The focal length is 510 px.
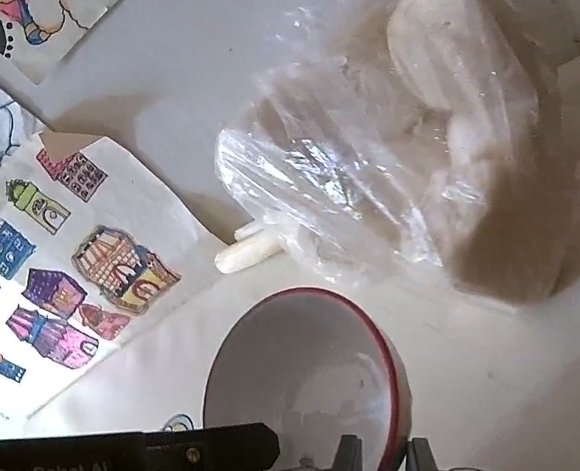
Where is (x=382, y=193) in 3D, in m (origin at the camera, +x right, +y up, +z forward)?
(0.043, 0.020, 0.242)

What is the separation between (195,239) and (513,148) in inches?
12.19

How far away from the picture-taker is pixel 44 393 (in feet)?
1.994

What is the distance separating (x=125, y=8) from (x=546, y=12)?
0.305 meters

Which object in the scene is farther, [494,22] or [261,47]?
[261,47]

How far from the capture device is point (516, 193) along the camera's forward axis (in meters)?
0.229

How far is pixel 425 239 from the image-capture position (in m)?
0.232

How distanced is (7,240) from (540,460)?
0.474 meters

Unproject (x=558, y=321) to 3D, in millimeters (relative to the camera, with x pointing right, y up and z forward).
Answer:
(144, -44, 246)

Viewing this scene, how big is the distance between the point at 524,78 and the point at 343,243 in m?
0.154

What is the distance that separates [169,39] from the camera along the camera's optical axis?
1.137 ft

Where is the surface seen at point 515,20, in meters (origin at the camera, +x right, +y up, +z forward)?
(0.113, 0.120, 0.238)

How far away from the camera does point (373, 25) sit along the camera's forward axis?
0.264 m

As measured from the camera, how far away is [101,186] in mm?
425

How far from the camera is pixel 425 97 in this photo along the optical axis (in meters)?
0.243

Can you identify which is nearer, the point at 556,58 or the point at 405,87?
the point at 405,87

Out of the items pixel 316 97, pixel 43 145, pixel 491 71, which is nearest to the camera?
pixel 491 71

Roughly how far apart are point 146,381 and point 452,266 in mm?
358

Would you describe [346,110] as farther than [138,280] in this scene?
No

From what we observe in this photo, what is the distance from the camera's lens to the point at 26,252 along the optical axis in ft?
1.500

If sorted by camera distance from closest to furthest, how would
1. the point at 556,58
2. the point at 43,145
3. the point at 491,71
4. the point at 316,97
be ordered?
the point at 491,71, the point at 316,97, the point at 556,58, the point at 43,145

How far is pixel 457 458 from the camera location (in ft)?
0.790

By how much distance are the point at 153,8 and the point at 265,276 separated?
0.241 meters
